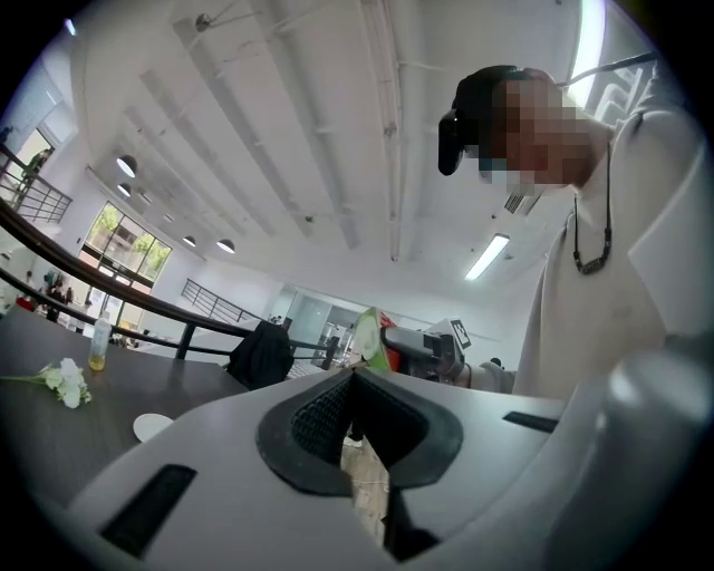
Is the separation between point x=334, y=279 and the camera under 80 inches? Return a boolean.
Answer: false
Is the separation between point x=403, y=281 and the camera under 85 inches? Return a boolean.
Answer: false
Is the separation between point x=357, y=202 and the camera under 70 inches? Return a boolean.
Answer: false
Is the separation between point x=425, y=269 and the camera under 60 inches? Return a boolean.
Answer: false
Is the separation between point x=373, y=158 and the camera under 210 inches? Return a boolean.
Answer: true
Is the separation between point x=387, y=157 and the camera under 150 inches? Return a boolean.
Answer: true
